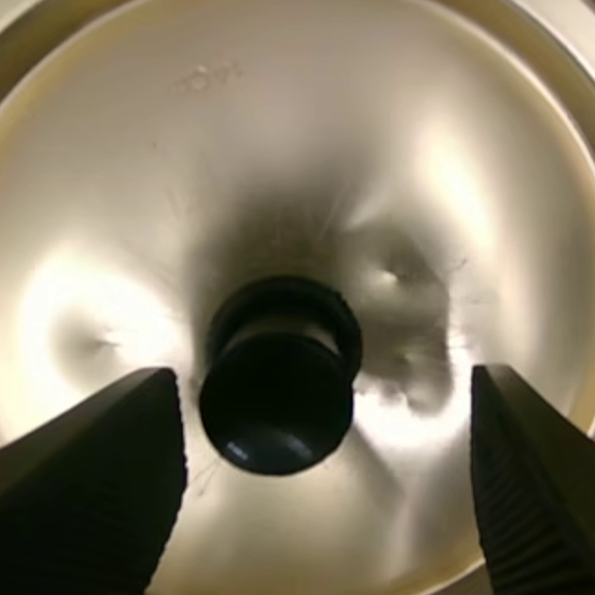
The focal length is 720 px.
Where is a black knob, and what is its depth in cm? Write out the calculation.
Location: (281, 379)
Edge pixels: (210, 366), (351, 386)
Apparent span = sqrt((351 - 210)**2 + (386 - 366)**2) = 142 px
Real span ~ 2.2 cm
Distance = focal length * real span / apparent span = 720 * 2.2 / 142 = 11.2 cm
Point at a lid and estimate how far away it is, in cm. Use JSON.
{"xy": [355, 121], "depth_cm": 13.3}
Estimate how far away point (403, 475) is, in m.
0.142
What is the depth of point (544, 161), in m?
0.138
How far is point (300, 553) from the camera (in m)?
0.142
